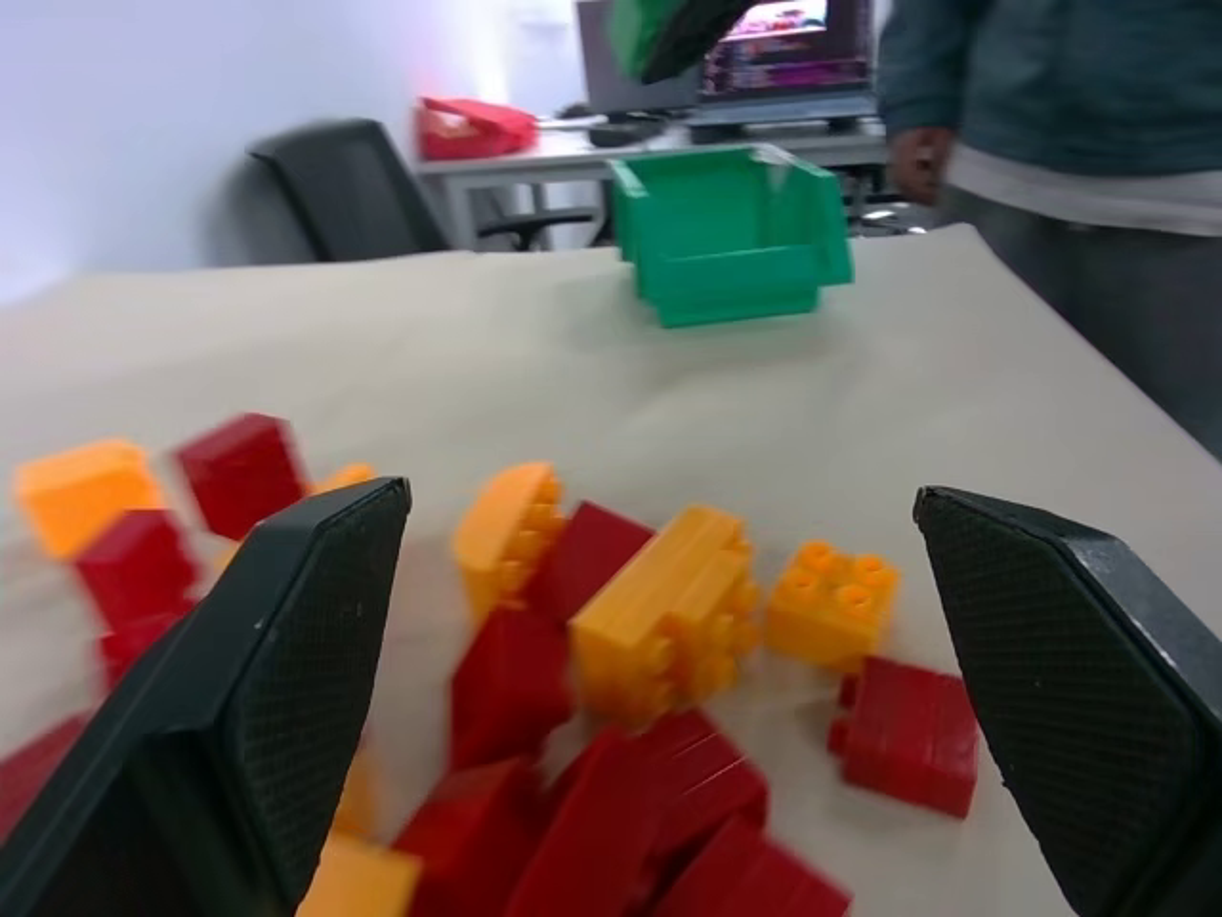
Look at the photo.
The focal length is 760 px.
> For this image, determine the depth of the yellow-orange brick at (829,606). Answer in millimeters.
226 mm
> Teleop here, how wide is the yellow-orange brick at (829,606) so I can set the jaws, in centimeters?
3.4 cm
